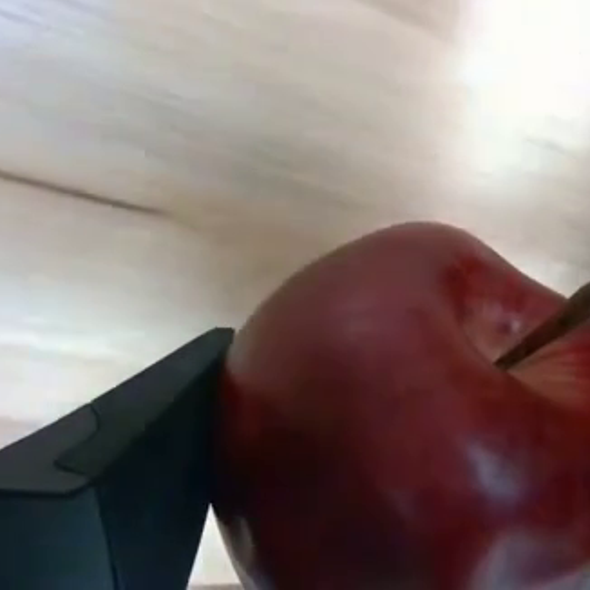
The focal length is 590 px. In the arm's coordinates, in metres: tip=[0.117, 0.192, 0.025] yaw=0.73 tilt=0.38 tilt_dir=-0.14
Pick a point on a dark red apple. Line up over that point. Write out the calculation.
Dark red apple: at (420, 390)
Spot straight below the gripper: (381, 247)
Error right in the image ≈ -0.012 m (as if seen from straight overhead; perspective puts the point's pixel right of the landing spot)
Error up in the image ≈ 0.024 m (as if seen from straight overhead; perspective puts the point's pixel below the landing spot)
Image right, in the arm's axes = (cos(yaw), sin(yaw)) = (cos(0.73), sin(0.73)) = (0.745, 0.667)
Image up, in the arm's axes = (-sin(yaw), cos(yaw)) = (-0.667, 0.745)
Move = error right · image right + error up · image up = -0.012 · (0.745, 0.667) + 0.024 · (-0.667, 0.745) = (-0.025, 0.010) m
Goal = tip + move = (0.117, 0.192) + (-0.025, 0.010) = (0.092, 0.202) m
Distance to move = √((-0.025)² + 0.010²) = 0.027 m
Lined up already (within 0.02 m)? 0.027 ≥ 0.02, so no
